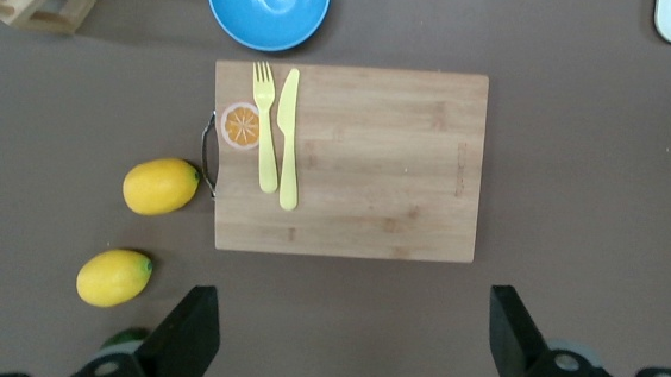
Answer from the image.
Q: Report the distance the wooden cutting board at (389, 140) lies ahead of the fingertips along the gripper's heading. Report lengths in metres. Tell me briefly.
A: Roughly 0.402 m.
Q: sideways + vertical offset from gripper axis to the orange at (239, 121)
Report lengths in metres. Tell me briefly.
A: 0.165 m left and 0.028 m up.
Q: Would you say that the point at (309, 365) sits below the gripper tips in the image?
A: Yes.
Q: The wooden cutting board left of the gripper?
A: No.
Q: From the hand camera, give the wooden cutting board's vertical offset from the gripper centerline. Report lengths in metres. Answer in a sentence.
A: I'd say 0.004 m up.
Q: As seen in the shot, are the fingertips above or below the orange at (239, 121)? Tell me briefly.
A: In the shot, the fingertips are below the orange at (239, 121).
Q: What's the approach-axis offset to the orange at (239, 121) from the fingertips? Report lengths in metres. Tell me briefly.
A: Looks like 0.395 m.
